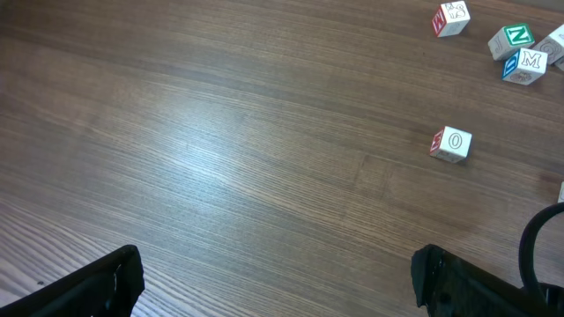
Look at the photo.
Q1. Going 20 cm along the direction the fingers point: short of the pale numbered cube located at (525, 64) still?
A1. yes

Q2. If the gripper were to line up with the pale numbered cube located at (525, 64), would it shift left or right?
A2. right

